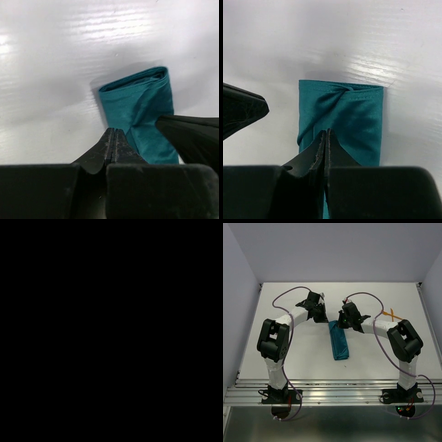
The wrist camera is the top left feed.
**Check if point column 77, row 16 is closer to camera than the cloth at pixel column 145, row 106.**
yes

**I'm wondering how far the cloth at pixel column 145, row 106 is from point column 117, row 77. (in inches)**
1.7 in

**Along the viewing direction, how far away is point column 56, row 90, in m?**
0.170 m

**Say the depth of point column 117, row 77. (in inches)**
7.4 in

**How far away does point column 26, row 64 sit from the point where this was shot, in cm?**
15.4 cm

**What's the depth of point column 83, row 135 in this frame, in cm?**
19.8 cm

